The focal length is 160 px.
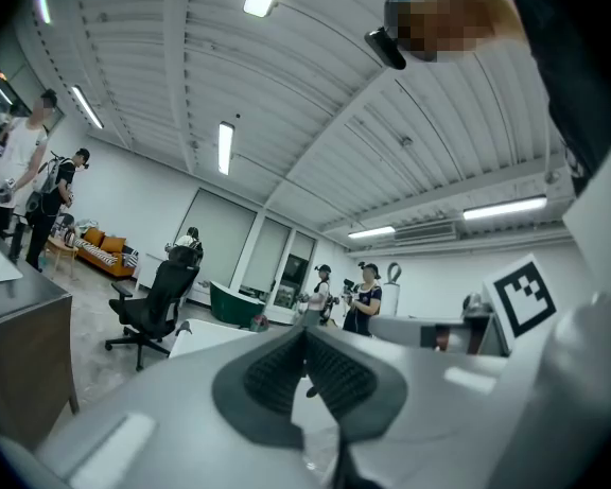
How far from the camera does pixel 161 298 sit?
950mm

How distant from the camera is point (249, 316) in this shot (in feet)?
9.33

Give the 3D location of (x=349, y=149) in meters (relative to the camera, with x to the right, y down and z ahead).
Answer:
(0.555, -1.195, 1.801)

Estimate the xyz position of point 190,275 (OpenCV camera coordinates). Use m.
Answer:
(-1.001, 0.268, 1.194)

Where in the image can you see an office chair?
[153, 306]

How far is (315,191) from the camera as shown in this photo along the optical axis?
2897mm

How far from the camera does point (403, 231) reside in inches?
119.76

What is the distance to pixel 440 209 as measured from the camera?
2.18 metres

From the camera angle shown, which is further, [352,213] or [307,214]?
[307,214]

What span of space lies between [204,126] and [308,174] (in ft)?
5.86

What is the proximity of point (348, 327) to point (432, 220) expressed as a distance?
2410mm

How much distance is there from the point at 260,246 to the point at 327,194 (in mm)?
2003

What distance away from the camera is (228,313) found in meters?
2.62

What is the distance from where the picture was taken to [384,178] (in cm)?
210.1

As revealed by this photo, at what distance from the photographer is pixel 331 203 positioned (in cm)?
315.9

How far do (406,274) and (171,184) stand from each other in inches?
225.97

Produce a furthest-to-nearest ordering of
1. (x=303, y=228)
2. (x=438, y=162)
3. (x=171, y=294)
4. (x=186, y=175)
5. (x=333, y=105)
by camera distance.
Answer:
(x=303, y=228) > (x=186, y=175) > (x=438, y=162) > (x=333, y=105) > (x=171, y=294)

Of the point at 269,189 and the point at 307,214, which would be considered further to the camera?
the point at 307,214
